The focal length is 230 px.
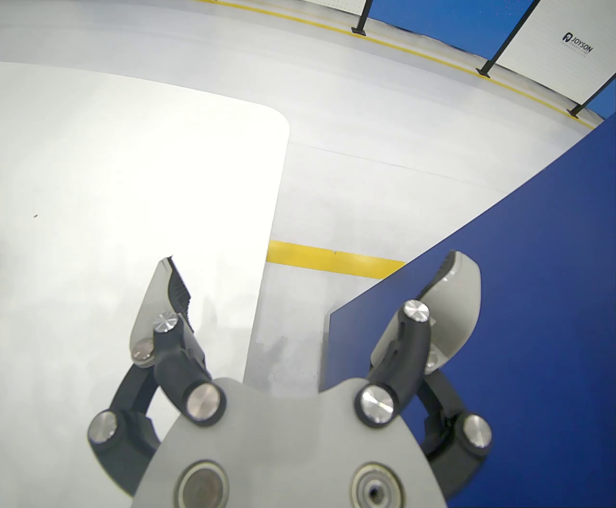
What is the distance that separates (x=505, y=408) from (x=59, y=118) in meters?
0.563

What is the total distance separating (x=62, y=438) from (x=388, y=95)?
2260mm

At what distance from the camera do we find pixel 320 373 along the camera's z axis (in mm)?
821

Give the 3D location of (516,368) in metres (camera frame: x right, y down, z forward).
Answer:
(0.165, 0.093, 0.160)

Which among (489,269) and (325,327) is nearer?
(489,269)

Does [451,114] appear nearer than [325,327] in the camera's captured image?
No

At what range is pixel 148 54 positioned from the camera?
150.1 centimetres

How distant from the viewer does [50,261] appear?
0.196 meters

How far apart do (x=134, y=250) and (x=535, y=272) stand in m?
0.348

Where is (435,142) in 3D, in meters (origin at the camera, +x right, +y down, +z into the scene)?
(0.957, -0.732, 1.570)

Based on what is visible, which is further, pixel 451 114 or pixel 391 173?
pixel 451 114

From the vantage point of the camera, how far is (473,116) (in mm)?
1851

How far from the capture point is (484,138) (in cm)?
171.5

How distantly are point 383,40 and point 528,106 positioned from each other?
170.6 cm

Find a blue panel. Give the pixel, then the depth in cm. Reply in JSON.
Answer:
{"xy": [505, 289], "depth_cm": 19.0}

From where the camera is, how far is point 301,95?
5.093 ft

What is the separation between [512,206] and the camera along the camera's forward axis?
207 mm

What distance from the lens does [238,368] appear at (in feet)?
0.617
